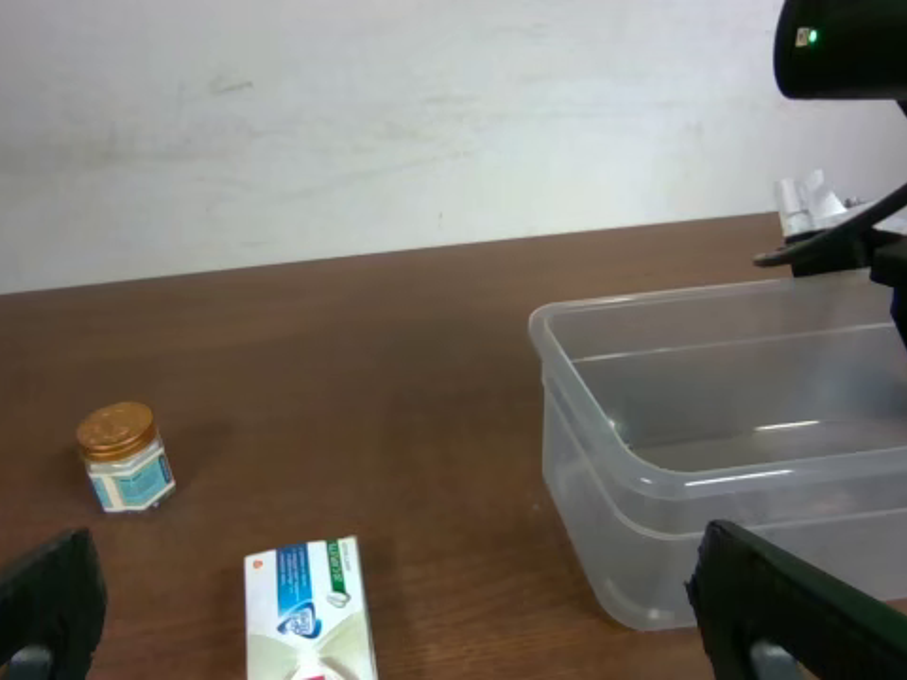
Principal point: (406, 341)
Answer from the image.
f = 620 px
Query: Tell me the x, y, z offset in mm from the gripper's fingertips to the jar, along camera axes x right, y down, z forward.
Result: (-146, 25, 222)
